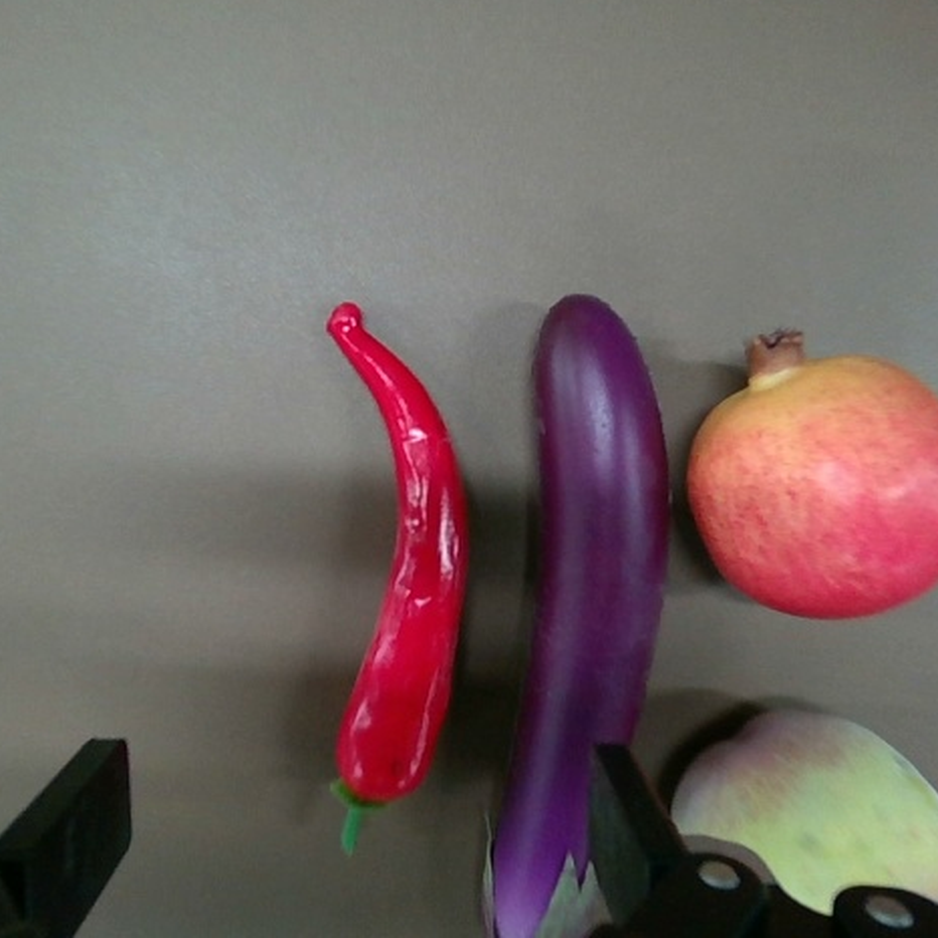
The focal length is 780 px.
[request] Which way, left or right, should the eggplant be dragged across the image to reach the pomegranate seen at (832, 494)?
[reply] Right
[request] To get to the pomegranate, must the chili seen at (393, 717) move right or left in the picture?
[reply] Right
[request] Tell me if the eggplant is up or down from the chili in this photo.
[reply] Up
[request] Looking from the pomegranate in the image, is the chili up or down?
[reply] Down
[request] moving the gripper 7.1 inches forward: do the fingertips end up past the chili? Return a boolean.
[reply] True
